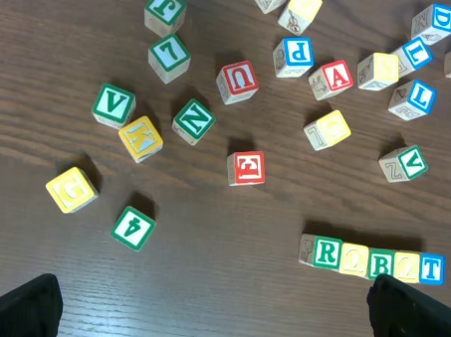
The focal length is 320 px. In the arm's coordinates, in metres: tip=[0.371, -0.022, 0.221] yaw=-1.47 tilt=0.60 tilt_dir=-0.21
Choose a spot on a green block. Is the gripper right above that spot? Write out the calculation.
Green block: at (133, 228)
Where the gripper would land: (162, 239)
Error right in the picture ≈ -0.027 m
Error up in the picture ≈ 0.012 m
Picture right, in the arm's axes = (cos(yaw), sin(yaw)) = (cos(-1.47), sin(-1.47)) = (0.101, -0.995)
Picture up, in the arm's axes = (-sin(yaw), cos(yaw)) = (0.995, 0.101)
Move = error right × picture right + error up × picture up = -0.027 × (0.101, -0.995) + 0.012 × (0.995, 0.101) = (0.009, 0.028) m
Target = tip + move = (0.371, -0.022) + (0.009, 0.028) = (0.380, 0.006) m
Length of the move = √(0.009² + 0.028²) = 0.029 m
Lined up (within 0.02 m)? 0.029 ≥ 0.02, so no
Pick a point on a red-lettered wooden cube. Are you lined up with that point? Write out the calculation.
Red-lettered wooden cube: at (246, 162)
Where the gripper would land: (162, 239)
Error right in the picture ≈ 0.075 m
Error up in the picture ≈ 0.075 m
Picture right, in the arm's axes = (cos(yaw), sin(yaw)) = (cos(-1.47), sin(-1.47)) = (0.101, -0.995)
Picture up, in the arm's axes = (-sin(yaw), cos(yaw)) = (0.995, 0.101)
Move = error right × picture right + error up × picture up = 0.075 × (0.101, -0.995) + 0.075 × (0.995, 0.101) = (0.082, -0.067) m
Target = tip + move = (0.371, -0.022) + (0.082, -0.067) = (0.453, -0.089) m
Length of the move = √(0.082² + (-0.067)²) = 0.106 m
Lined up (within 0.02 m)? 0.106 ≥ 0.02, so no
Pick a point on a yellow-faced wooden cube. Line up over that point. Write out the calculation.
Yellow-faced wooden cube: at (72, 190)
Where the gripper would land: (162, 239)
Error right in the picture ≈ -0.080 m
Error up in the picture ≈ 0.043 m
Picture right, in the arm's axes = (cos(yaw), sin(yaw)) = (cos(-1.47), sin(-1.47)) = (0.101, -0.995)
Picture up, in the arm's axes = (-sin(yaw), cos(yaw)) = (0.995, 0.101)
Move = error right × picture right + error up × picture up = -0.080 × (0.101, -0.995) + 0.043 × (0.995, 0.101) = (0.035, 0.084) m
Target = tip + move = (0.371, -0.022) + (0.035, 0.084) = (0.406, 0.062) m
Length of the move = √(0.035² + 0.084²) = 0.091 m
Lined up before moving (within 0.02 m)? 0.091 ≥ 0.02, so no
